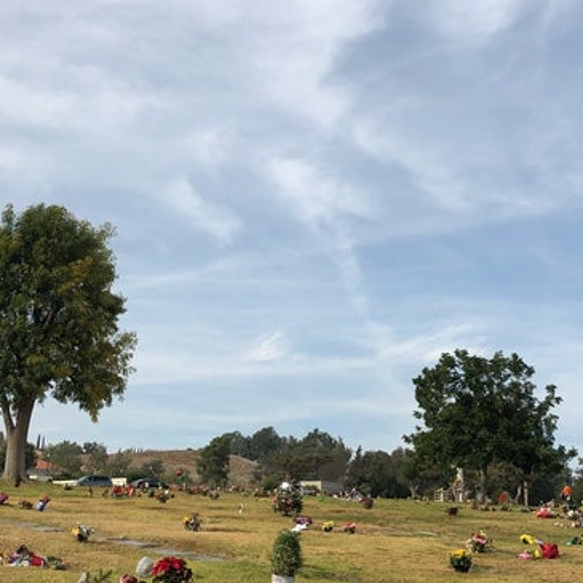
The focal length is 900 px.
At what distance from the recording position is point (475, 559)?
19622 millimetres

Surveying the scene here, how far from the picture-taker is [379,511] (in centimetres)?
3434

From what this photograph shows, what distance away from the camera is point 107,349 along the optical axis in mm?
51103

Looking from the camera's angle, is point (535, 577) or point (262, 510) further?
point (262, 510)

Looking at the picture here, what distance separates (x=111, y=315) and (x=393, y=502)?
19522 mm

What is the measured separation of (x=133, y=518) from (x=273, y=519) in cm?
474

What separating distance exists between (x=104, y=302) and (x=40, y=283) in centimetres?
401

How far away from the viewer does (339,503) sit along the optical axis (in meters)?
39.0

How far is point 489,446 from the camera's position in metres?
53.4

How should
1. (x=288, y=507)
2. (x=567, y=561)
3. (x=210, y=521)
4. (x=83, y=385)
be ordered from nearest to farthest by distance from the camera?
(x=567, y=561) → (x=210, y=521) → (x=288, y=507) → (x=83, y=385)

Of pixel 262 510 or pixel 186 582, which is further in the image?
pixel 262 510

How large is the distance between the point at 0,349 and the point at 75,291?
16.6 ft

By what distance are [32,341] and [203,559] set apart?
3298 cm

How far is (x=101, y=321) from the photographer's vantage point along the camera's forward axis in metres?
50.7

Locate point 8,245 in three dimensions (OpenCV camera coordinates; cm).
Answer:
(-1561, -255, 4904)

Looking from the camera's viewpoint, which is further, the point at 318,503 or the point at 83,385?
the point at 83,385

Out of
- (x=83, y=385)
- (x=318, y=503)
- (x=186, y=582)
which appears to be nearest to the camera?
(x=186, y=582)

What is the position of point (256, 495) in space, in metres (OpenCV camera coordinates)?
(-1.77, 10.23, 44.98)

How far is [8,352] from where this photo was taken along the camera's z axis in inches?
1871

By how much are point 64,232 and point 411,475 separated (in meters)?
30.1

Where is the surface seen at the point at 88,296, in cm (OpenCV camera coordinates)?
(-1150, 28, 5055)

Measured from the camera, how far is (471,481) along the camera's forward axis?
79.9m

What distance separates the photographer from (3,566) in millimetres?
14670
